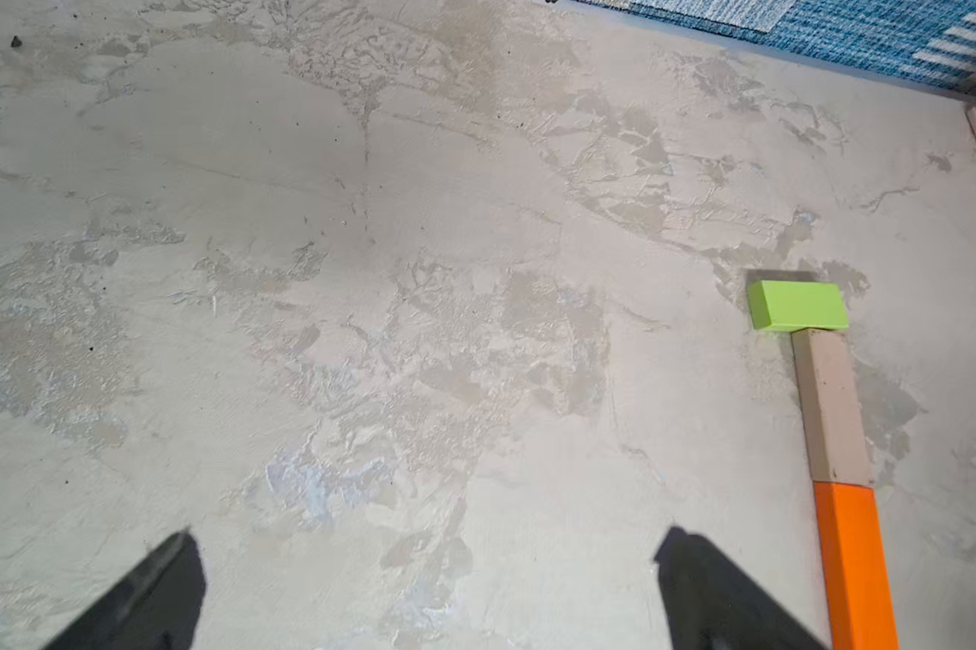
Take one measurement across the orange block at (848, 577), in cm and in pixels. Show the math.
Physical span: about 3.4 cm
Edge pixels: (825, 581), (887, 572)
Span in the image = sqrt((887 - 825)^2 + (581 - 572)^2) = 63 px
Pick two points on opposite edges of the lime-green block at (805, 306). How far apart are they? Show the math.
Physical span: about 6.5 cm
Edge pixels: (749, 306), (844, 306)
Span in the image = 844 - 749 = 95 px
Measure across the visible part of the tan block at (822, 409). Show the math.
Physical span: about 3.6 cm
Edge pixels: (802, 412), (858, 405)
Span in the image = sqrt((858 - 802)^2 + (412 - 405)^2) = 56 px
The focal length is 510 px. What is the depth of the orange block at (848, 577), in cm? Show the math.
Depth = focal length * physical span / span in the image = 510 * 3.4 / 63 = 27.5 cm
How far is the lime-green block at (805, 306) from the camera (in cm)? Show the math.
Depth = focal length * physical span / span in the image = 510 * 6.5 / 95 = 34.9 cm
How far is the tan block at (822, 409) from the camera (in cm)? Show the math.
Depth = focal length * physical span / span in the image = 510 * 3.6 / 56 = 32.8 cm
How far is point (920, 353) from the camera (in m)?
0.36
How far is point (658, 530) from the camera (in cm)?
28.8
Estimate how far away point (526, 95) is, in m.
0.37
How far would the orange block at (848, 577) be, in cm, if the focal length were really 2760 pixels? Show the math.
Depth = focal length * physical span / span in the image = 2760 * 3.4 / 63 = 149.0 cm
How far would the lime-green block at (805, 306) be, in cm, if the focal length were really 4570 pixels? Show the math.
Depth = focal length * physical span / span in the image = 4570 * 6.5 / 95 = 312.7 cm
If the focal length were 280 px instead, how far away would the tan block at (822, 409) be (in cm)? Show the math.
Depth = focal length * physical span / span in the image = 280 * 3.6 / 56 = 18.0 cm
